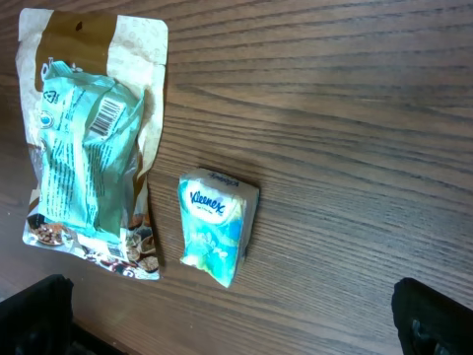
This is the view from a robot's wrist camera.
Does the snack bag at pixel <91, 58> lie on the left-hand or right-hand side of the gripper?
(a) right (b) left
(b) left
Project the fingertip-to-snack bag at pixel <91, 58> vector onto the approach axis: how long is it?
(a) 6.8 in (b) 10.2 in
(a) 6.8 in
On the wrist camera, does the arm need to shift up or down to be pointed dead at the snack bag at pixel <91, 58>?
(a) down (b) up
(b) up
